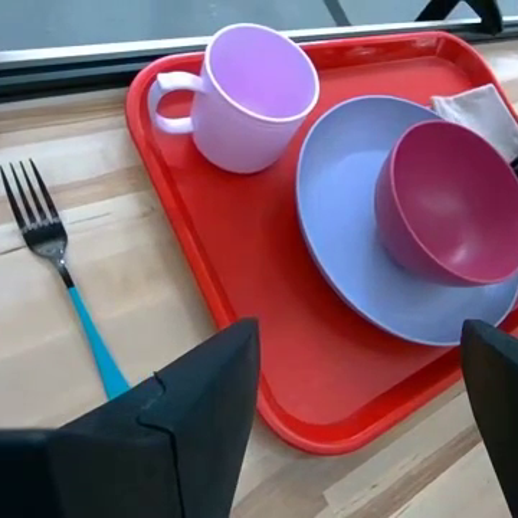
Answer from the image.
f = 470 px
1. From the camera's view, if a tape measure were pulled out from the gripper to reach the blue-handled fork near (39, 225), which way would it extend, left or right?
left
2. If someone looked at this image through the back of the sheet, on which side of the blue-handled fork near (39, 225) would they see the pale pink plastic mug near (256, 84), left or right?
left
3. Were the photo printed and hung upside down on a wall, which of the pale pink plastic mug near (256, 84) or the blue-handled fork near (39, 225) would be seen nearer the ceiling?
the blue-handled fork
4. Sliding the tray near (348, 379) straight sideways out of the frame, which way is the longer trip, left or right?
left
